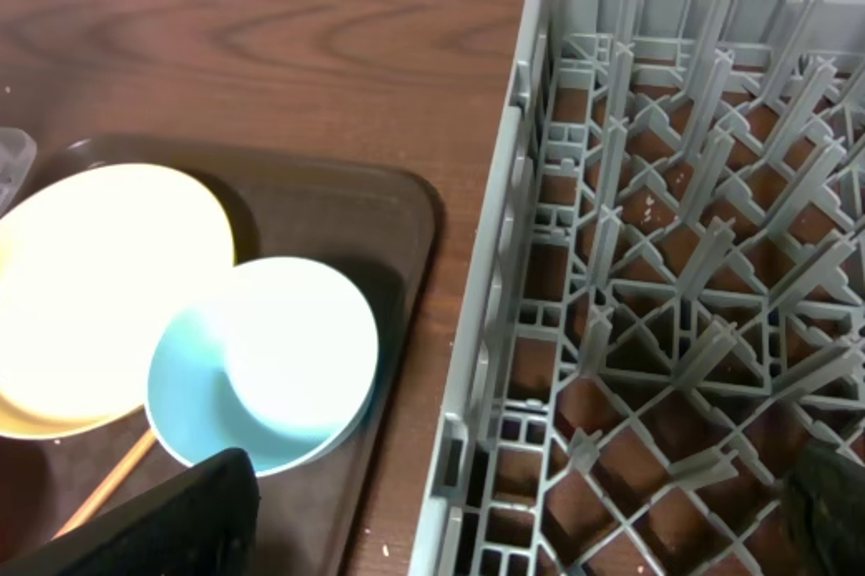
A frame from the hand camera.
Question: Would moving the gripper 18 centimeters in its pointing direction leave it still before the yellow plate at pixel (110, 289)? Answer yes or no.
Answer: Yes

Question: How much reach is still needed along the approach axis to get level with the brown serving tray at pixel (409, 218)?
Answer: 28.1 centimeters

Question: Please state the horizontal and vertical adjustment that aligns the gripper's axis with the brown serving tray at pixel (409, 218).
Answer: Left by 7.1 centimeters, down by 3.2 centimeters

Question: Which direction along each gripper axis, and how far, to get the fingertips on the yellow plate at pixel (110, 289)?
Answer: Left by 26.7 centimeters, down by 7.2 centimeters, forward by 25.0 centimeters

